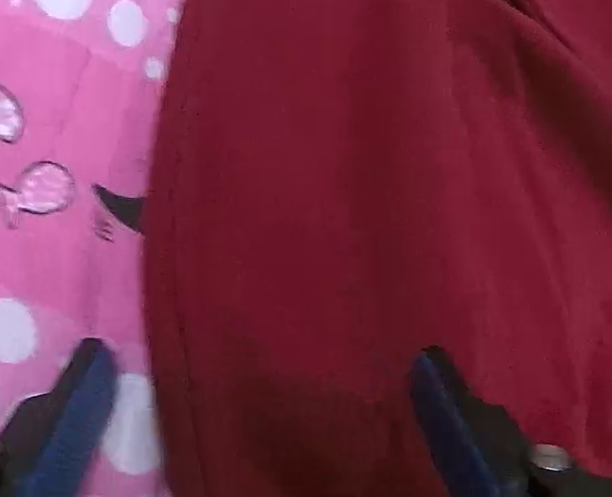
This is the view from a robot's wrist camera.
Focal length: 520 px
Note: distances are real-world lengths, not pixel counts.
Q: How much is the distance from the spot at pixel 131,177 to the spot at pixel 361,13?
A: 105 mm.
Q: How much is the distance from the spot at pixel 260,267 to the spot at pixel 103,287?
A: 40 mm.
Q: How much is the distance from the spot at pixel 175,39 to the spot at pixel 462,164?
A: 98 mm.
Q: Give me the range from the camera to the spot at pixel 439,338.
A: 142 mm.
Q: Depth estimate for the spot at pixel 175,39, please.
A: 140 mm.
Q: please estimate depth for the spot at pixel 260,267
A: 132 mm.
